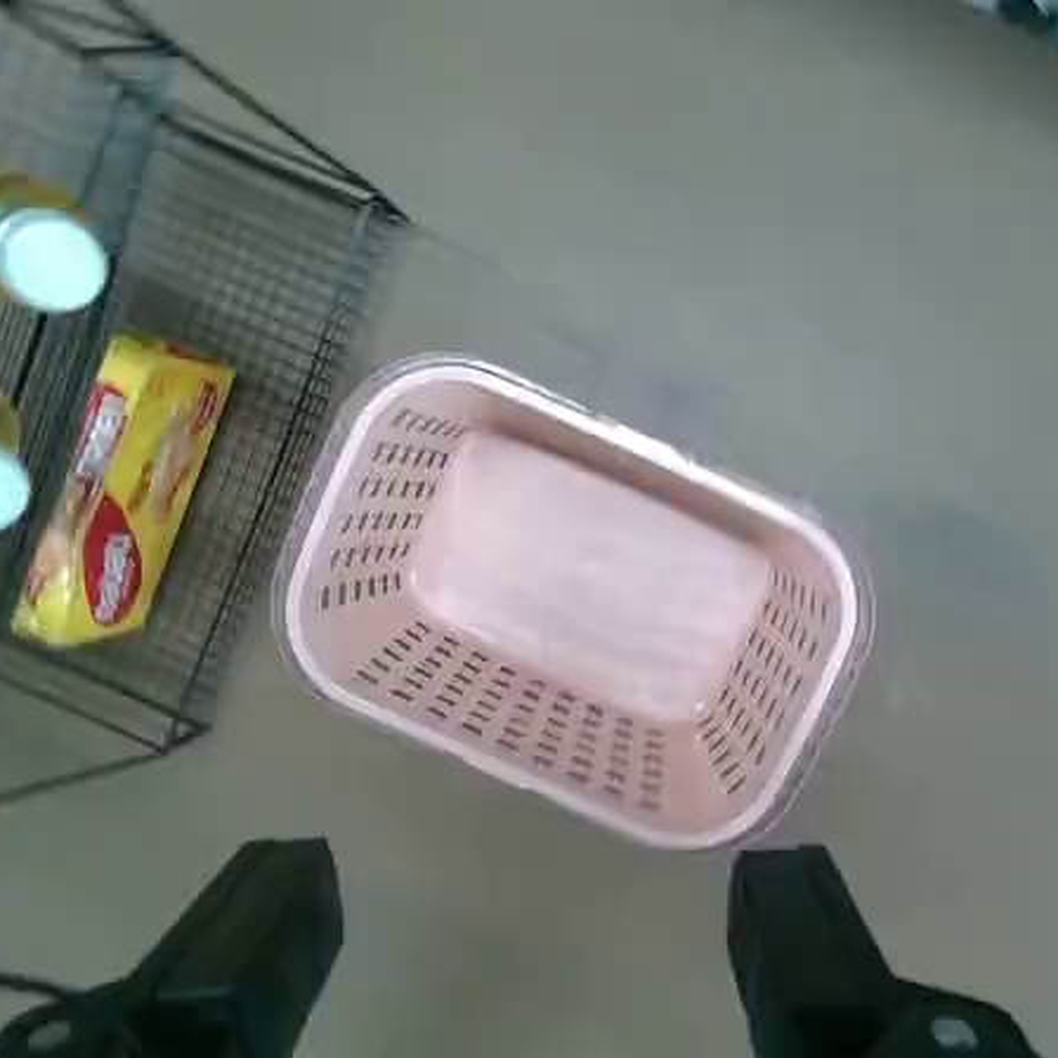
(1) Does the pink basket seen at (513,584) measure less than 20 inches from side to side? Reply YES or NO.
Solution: YES
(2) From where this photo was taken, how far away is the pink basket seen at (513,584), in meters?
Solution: 0.645 meters
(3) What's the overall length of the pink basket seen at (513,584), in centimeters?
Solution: 29.8 centimeters
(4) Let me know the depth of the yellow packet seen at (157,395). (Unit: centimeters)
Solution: 56.2 centimeters
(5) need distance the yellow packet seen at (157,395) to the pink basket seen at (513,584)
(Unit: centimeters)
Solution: 25.7 centimeters
